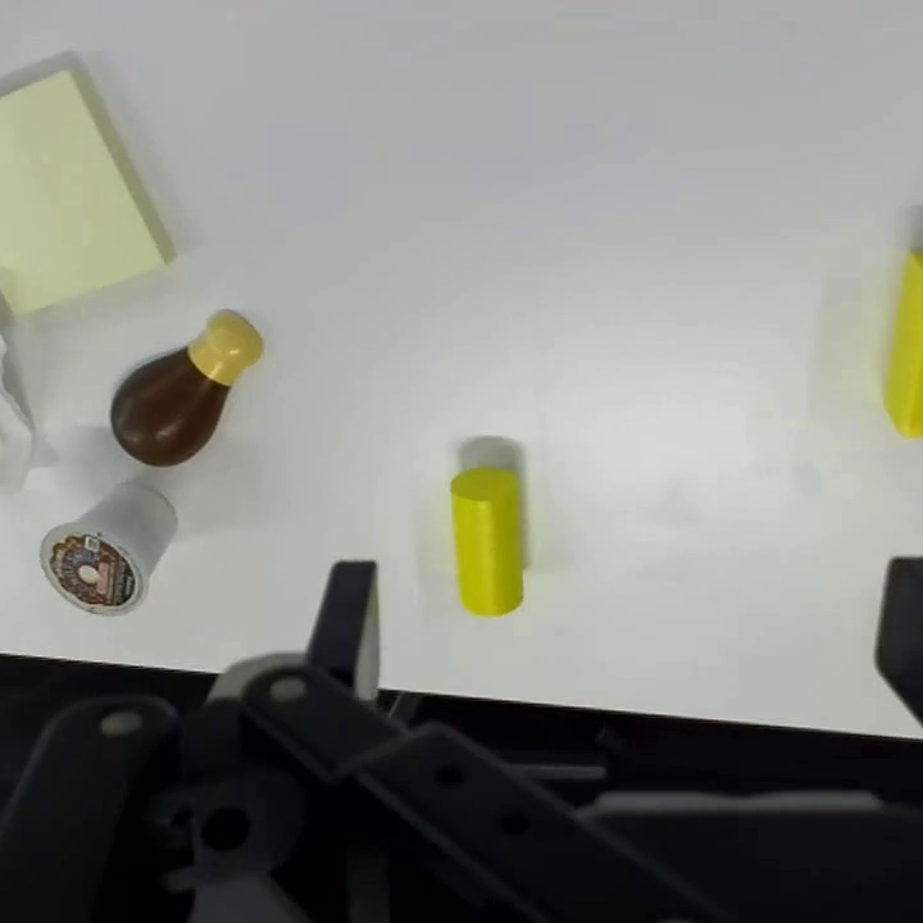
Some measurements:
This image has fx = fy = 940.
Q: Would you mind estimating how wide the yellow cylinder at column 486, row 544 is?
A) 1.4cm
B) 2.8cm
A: B) 2.8cm
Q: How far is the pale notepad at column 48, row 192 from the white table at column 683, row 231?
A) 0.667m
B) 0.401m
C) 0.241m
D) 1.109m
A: C) 0.241m
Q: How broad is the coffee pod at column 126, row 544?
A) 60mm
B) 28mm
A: A) 60mm
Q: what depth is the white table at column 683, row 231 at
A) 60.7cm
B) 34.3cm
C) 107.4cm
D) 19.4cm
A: B) 34.3cm
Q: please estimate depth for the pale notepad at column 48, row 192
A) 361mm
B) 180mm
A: A) 361mm
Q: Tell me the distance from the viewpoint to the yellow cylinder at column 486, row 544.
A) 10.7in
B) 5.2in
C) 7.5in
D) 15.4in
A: D) 15.4in
